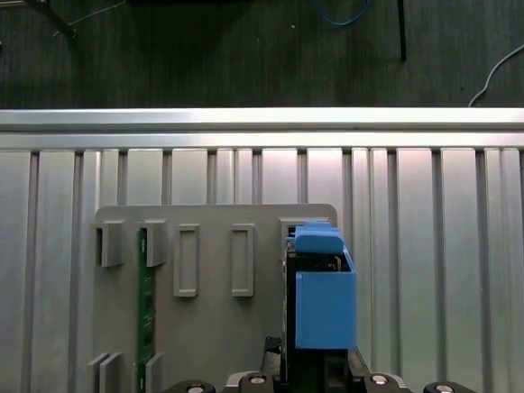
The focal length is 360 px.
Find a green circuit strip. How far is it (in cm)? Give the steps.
Location: (146, 296)
Edge pixels: (145, 384), (146, 230)
Apparent size = √((146 − 145)² + (384 − 230)²) = 154 px
Real size ≈ 12.0 cm
Depth = focal length × real size ÷ apparent size = 360 × 12.0 ÷ 154 = 28.1 cm
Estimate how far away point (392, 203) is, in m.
0.316
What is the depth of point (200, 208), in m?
0.301
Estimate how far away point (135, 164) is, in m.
0.313
